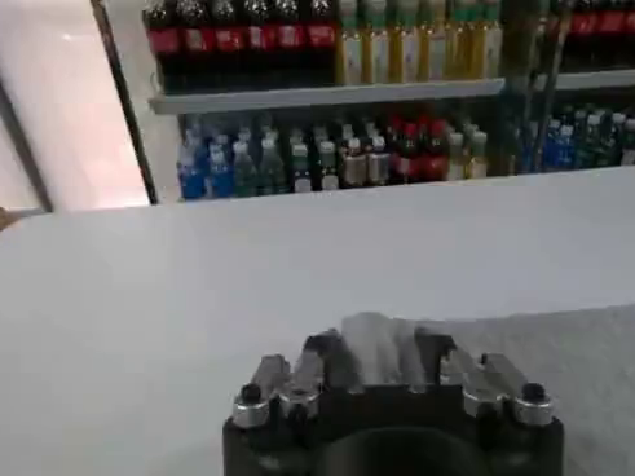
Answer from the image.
Query: Is pixel x=495, y=22 more in the foreground than pixel x=7, y=153?
a. Yes
b. No
Result: a.
Query: From the camera, how far is pixel x=110, y=131?
a. 312.9 centimeters
b. 171.6 centimeters
c. 94.1 centimeters
d. 51.6 centimeters
Result: b.
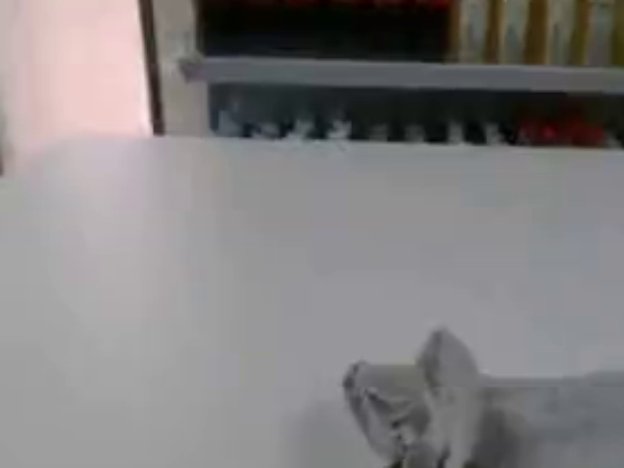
Query: Is pixel x=246, y=223 more in the foreground than pixel x=140, y=68?
a. No
b. Yes
Result: b.
Query: From the camera, how far is pixel x=215, y=345?
a. 14.1 centimeters
b. 27.7 centimeters
c. 105.8 centimeters
d. 54.1 centimeters
Result: b.
